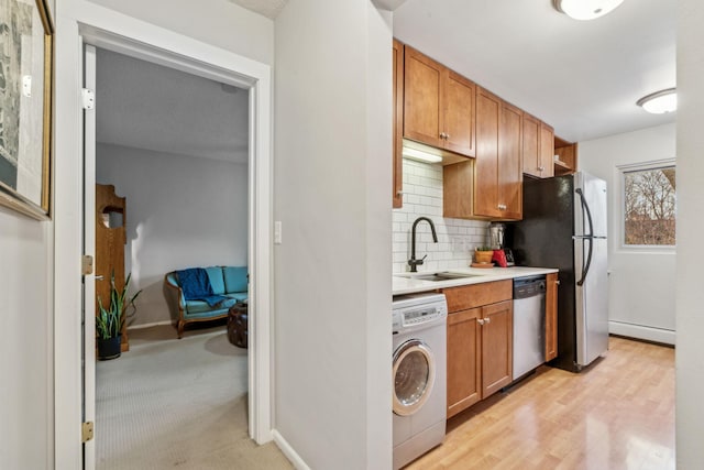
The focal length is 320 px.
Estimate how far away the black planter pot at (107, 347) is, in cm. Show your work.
Endpoints: (109, 337), (109, 360)
Real size ≈ 22.8 cm
Apparent size = 360 - 337 = 23 px
Depth = focal length * real size / apparent size = 320 * 22.8 / 23 = 317.2 cm
